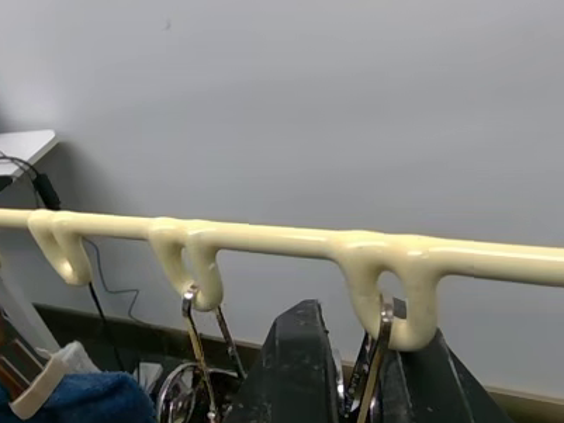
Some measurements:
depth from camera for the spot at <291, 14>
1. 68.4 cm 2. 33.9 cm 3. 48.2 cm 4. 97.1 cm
1
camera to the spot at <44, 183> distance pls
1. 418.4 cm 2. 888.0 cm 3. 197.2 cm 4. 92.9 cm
4
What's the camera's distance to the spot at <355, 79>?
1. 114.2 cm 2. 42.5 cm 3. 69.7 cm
3
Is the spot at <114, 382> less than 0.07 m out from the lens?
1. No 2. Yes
1
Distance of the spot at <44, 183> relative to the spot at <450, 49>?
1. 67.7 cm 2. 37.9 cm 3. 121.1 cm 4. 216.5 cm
1
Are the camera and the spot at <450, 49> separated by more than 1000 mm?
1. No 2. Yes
1
